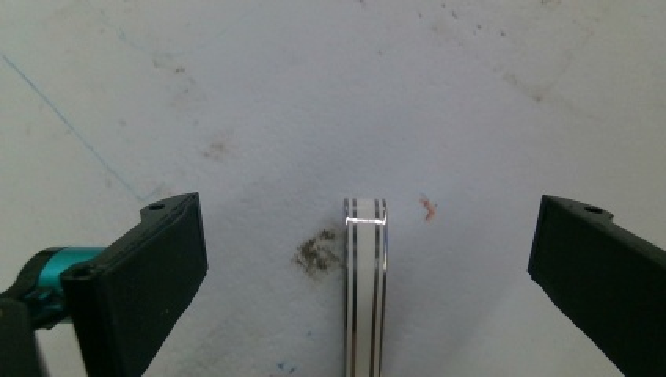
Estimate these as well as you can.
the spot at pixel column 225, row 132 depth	172 mm.
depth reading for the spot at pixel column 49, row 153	167 mm.
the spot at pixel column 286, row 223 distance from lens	156 mm.
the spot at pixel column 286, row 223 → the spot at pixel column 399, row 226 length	52 mm.
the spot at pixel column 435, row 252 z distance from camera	153 mm.
